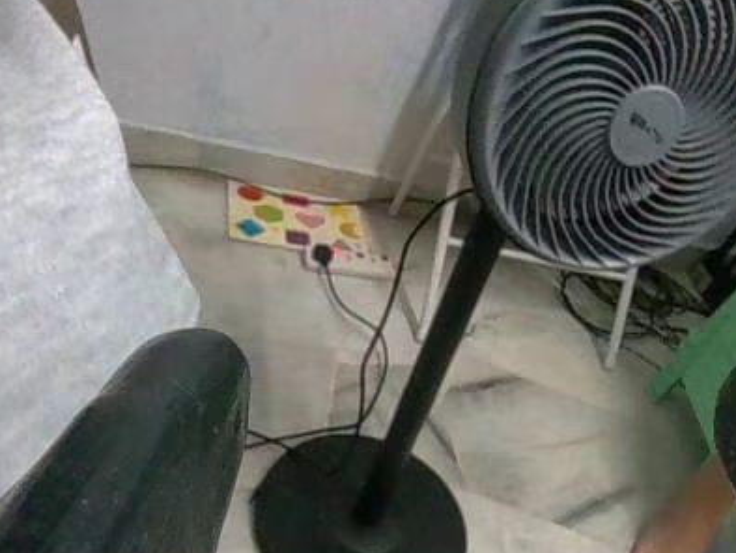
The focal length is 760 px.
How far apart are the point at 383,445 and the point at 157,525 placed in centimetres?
87.1

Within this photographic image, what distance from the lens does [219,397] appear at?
0.089 meters

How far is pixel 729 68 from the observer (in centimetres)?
55.6

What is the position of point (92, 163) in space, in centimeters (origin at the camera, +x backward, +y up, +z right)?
(-23.3, 3.2, -8.0)

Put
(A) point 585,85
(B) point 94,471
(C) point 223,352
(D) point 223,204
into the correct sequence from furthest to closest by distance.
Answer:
1. (D) point 223,204
2. (A) point 585,85
3. (C) point 223,352
4. (B) point 94,471

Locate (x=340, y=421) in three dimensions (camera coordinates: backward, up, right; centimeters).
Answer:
(-115.2, -22.0, -4.0)

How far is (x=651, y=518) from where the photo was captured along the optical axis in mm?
1185

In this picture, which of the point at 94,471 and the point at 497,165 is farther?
the point at 497,165

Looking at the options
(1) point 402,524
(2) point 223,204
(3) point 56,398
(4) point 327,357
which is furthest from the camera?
(2) point 223,204

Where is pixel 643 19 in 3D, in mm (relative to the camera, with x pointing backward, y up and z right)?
(-527, 177, 191)

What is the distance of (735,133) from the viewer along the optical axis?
0.580 m

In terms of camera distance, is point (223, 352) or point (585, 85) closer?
point (223, 352)

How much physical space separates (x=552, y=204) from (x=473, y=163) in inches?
2.86

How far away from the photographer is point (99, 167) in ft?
0.771

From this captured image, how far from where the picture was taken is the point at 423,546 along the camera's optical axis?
997 millimetres

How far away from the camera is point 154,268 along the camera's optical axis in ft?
0.812

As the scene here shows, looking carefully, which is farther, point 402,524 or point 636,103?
point 402,524

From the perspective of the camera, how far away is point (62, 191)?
0.218 m

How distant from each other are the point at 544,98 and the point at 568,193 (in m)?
0.080

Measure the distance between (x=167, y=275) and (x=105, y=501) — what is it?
0.691ft

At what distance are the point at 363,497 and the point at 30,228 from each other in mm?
831

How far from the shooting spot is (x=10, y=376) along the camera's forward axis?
0.593 ft

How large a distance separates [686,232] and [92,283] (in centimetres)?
52.6
